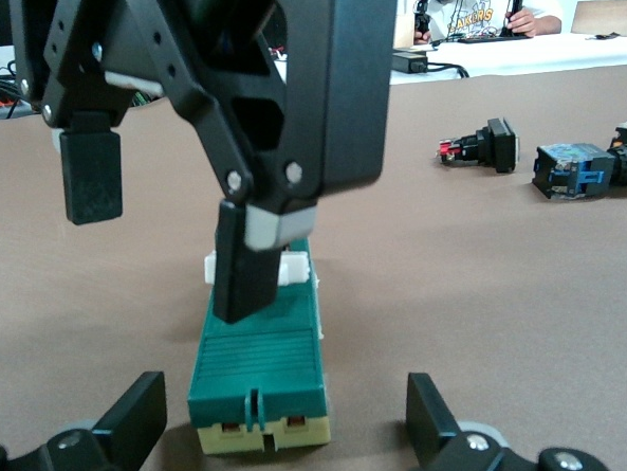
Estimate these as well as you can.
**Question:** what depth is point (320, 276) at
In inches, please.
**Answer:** 8.9 inches

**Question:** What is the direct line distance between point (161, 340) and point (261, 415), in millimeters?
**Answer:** 88 millimeters

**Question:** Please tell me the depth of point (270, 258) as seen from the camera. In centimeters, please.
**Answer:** 13.0 centimeters

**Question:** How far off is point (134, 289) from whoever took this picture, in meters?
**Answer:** 0.227 meters

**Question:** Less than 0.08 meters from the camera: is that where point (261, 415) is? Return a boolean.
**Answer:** false

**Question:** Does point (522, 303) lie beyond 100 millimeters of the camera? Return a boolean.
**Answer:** true

